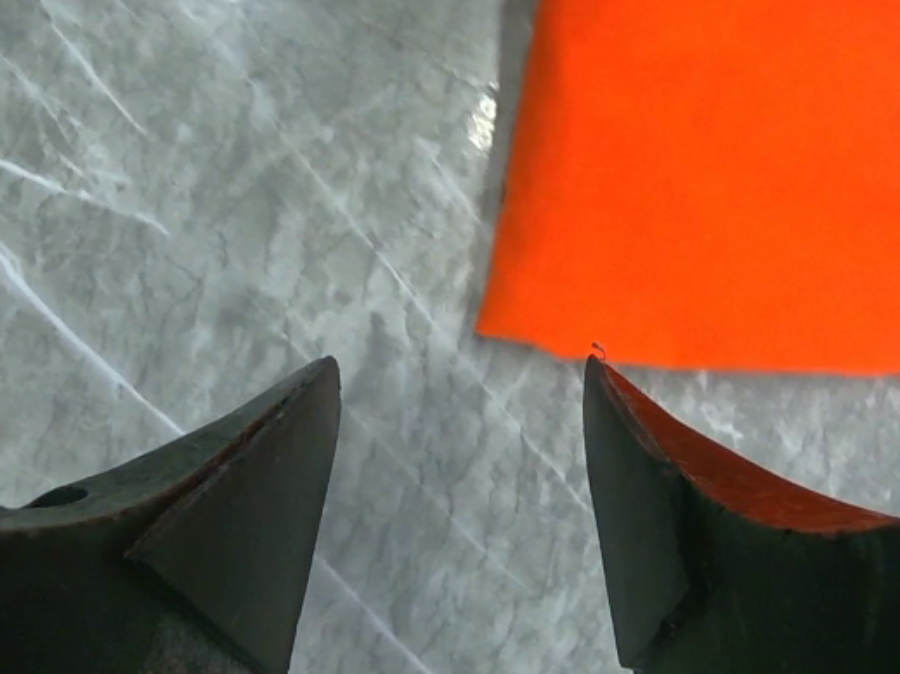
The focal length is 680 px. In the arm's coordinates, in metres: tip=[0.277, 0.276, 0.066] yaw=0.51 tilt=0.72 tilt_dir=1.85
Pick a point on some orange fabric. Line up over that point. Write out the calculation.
Orange fabric: pixel (767, 179)
Where the gripper would land: (429, 323)
Gap right in the image ~ 0.092 m
Gap up in the image ~ 0.041 m
Image right, in the arm's axes = (cos(yaw), sin(yaw)) = (cos(0.51), sin(0.51)) = (0.873, 0.488)
Image up, in the arm's axes = (-sin(yaw), cos(yaw)) = (-0.488, 0.873)
Move = gap right * image right + gap up * image up = 0.092 * (0.873, 0.488) + 0.041 * (-0.488, 0.873) = (0.060, 0.081) m
Target = tip + move = (0.277, 0.276) + (0.060, 0.081) = (0.337, 0.357) m
Distance to move = sqrt(0.060**2 + 0.081**2) = 0.101 m
Already lined up (within 0.02 m)? 0.101 >= 0.02, so no
